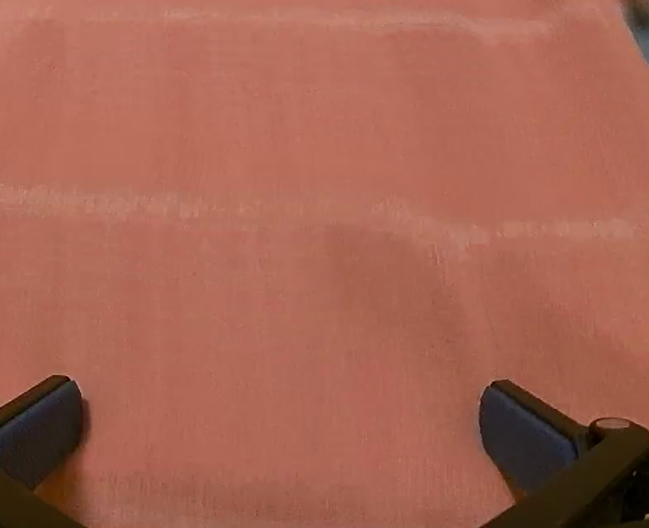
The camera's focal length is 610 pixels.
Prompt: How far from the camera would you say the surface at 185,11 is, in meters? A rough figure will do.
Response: 0.21m

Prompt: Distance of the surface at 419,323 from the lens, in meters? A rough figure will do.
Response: 0.15m

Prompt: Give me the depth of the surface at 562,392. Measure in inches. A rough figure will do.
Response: 6in

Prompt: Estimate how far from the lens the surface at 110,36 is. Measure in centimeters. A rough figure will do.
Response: 21cm

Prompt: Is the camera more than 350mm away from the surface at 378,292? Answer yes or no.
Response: no

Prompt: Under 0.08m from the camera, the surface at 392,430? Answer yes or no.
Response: no

